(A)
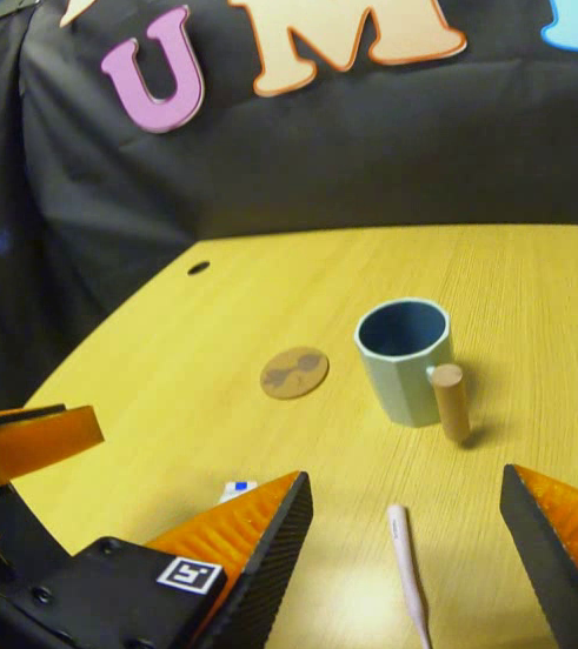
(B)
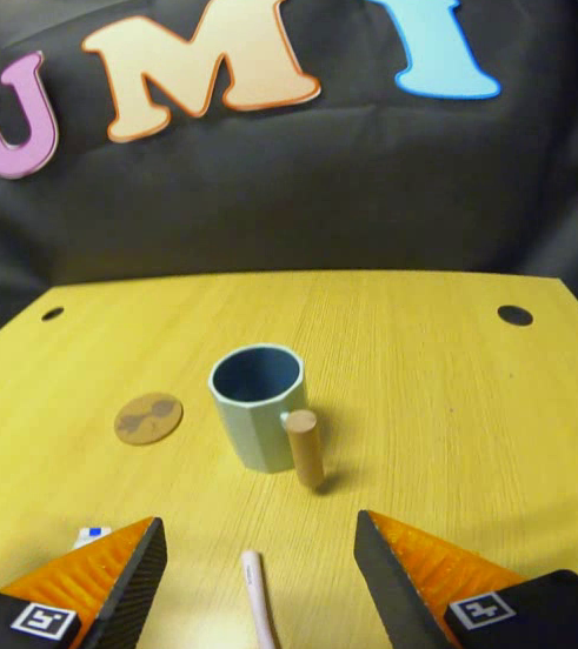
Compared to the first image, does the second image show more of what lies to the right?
Yes.
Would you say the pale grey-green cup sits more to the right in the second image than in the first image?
No.
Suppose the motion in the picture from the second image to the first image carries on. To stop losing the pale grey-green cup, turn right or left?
Right.
